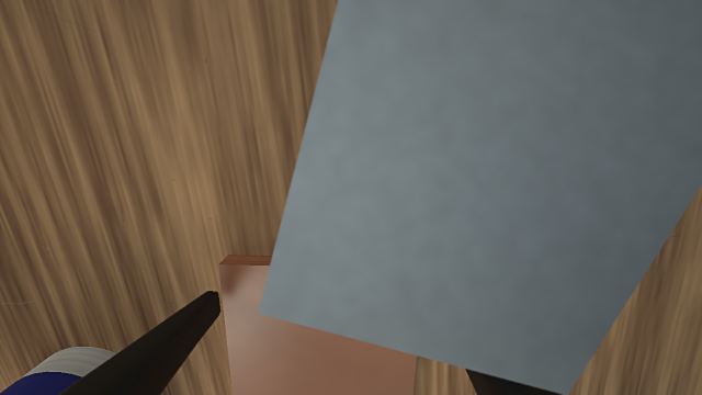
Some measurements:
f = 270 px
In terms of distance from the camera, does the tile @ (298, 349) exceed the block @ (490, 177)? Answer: yes
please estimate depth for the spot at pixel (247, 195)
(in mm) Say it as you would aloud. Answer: one hundred eighteen millimetres
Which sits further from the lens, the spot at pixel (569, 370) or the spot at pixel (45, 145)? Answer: the spot at pixel (45, 145)
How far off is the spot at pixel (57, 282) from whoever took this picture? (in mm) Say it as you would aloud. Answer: one hundred thirty millimetres
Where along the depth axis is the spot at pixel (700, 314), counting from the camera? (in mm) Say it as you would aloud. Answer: one hundred thirty-one millimetres
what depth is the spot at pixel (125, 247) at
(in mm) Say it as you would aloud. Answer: one hundred twenty-five millimetres
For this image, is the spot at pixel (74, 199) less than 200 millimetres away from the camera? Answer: yes
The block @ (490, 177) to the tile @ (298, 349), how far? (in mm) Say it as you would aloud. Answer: one hundred twenty-three millimetres
